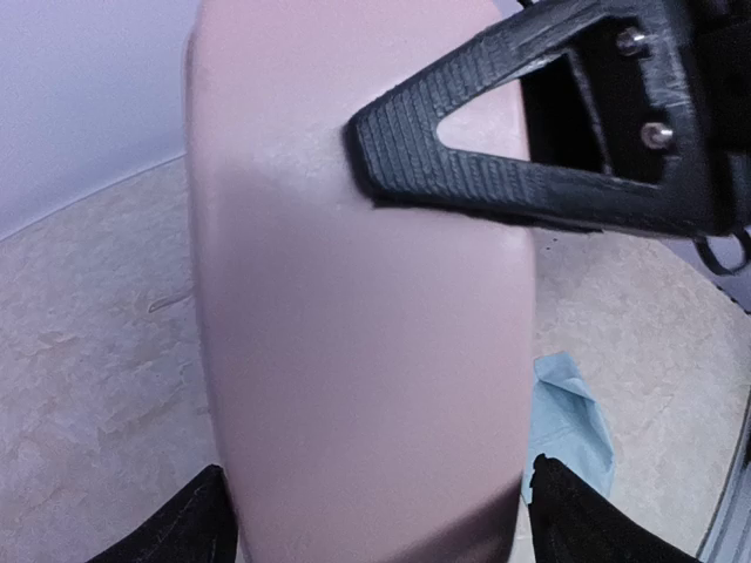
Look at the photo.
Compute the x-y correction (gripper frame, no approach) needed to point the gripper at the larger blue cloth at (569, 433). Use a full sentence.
The gripper should go 5.9 inches to the right and 5.7 inches down.
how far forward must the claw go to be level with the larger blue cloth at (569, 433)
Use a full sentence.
Depth-wise, along the approach, the larger blue cloth at (569, 433) lies in front of the fingers by 5.6 inches.
